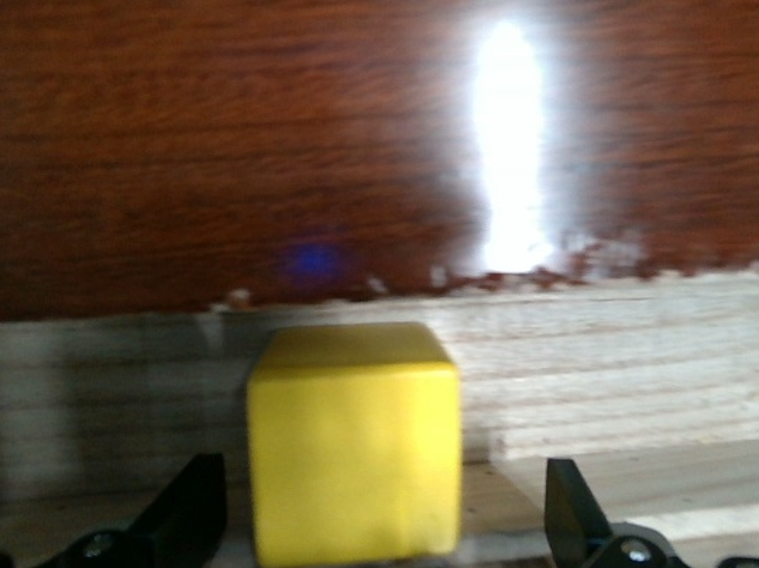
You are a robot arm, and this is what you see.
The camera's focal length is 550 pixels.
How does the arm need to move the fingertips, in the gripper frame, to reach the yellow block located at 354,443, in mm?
Left by 6 millimeters, up by 26 millimeters and back by 39 millimeters.
